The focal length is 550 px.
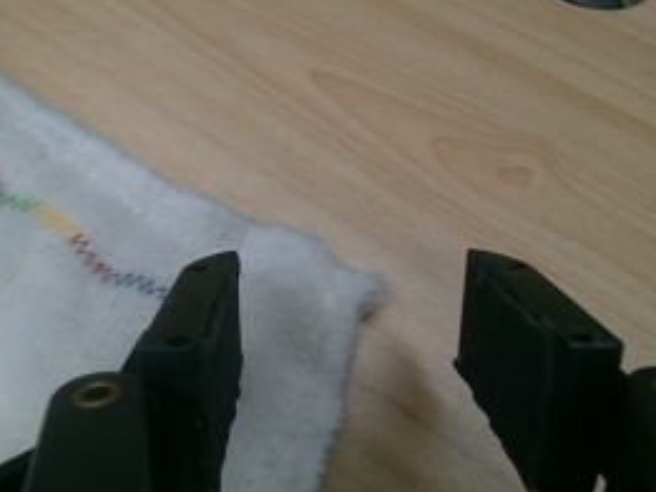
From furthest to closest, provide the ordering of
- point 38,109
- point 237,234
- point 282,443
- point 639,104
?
point 639,104
point 38,109
point 237,234
point 282,443

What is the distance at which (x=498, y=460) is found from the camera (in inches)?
4.51

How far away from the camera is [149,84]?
0.147m

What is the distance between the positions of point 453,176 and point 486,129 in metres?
0.020

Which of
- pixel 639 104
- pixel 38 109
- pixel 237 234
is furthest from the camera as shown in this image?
pixel 639 104

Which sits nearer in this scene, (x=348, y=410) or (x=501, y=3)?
(x=348, y=410)

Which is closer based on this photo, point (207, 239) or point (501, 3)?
point (207, 239)

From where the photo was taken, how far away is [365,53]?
0.161 meters

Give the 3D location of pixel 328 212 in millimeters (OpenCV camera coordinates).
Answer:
(0, -8, 136)

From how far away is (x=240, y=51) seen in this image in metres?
0.156

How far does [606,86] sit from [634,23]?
1.26 inches

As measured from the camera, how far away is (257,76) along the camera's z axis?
0.500 ft

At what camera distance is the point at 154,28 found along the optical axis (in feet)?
0.512

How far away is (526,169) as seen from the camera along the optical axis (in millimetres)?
149

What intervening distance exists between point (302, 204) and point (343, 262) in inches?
0.71

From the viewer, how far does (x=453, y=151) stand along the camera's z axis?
14.9cm

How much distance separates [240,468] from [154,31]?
12.4 centimetres

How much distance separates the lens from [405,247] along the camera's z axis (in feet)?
0.441

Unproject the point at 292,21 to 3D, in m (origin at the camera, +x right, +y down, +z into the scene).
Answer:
(-0.011, -0.067, 0.163)

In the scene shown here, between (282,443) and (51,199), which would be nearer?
(282,443)

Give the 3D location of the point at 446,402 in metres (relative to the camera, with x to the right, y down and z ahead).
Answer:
(0.025, 0.034, 0.119)

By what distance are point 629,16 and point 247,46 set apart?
0.124 meters

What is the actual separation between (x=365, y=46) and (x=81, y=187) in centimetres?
9.2
